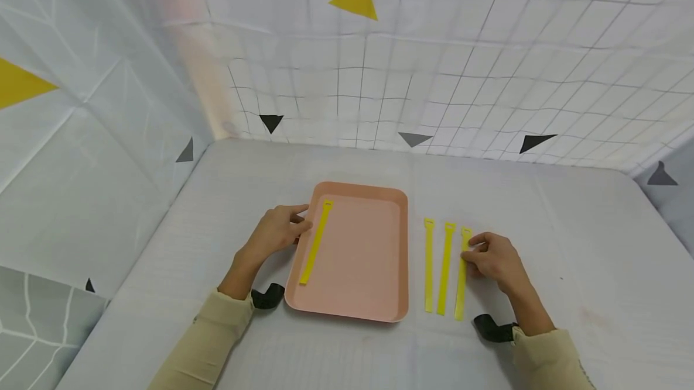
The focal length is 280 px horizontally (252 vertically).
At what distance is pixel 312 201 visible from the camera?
1.731 feet

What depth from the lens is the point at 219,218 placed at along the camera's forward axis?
521 mm

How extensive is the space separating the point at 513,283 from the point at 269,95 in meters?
0.545

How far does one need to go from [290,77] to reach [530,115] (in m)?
0.480

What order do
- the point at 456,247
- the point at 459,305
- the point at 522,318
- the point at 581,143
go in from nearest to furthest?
1. the point at 522,318
2. the point at 459,305
3. the point at 456,247
4. the point at 581,143

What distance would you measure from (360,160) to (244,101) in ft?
0.964

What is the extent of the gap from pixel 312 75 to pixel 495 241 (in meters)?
0.446

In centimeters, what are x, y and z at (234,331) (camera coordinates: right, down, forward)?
(-14.6, 19.6, 36.0)

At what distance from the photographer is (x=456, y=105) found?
54.8cm

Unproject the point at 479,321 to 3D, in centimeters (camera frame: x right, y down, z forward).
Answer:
(20.1, 21.3, 42.7)

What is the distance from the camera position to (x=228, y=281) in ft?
1.224

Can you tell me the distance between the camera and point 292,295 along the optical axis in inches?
17.58

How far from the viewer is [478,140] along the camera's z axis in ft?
2.039

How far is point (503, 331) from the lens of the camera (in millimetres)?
390

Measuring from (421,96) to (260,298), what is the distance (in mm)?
480

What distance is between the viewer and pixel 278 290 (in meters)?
0.428

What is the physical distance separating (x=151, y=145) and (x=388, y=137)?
459 millimetres

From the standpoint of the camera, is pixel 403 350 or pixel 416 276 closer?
pixel 403 350

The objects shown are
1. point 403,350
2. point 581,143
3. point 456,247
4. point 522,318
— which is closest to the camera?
point 522,318

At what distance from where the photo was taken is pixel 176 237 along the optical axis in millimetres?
497

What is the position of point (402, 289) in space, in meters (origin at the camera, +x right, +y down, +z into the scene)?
(0.089, 0.168, 0.450)

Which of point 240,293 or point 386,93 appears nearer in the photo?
point 240,293
